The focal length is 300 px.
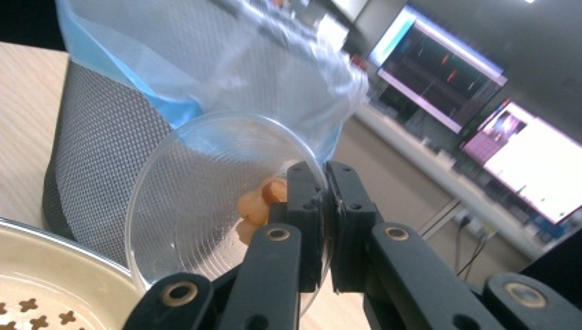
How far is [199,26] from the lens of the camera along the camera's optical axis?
0.494 feet

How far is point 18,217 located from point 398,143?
1427 millimetres

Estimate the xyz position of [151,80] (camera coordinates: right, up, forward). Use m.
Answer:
(-0.073, 0.044, 0.156)

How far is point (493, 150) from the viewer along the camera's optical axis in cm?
160.5

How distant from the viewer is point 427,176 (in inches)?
56.41

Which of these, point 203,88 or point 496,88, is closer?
point 203,88

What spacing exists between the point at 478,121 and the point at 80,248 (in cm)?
187.7

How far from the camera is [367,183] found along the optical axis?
1.572m

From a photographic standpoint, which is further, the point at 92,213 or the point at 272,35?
the point at 92,213

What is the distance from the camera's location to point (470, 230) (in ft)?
4.532

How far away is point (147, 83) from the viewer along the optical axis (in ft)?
0.510

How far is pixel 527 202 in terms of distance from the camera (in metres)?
1.548

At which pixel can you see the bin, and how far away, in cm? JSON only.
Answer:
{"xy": [95, 158], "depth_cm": 22.0}

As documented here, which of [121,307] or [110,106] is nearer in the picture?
[121,307]

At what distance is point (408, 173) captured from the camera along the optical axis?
4.820 feet

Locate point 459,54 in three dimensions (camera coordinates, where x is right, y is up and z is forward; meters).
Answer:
(0.914, 0.598, 1.607)

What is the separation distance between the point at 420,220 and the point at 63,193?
1.510m

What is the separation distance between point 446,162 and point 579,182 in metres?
0.618
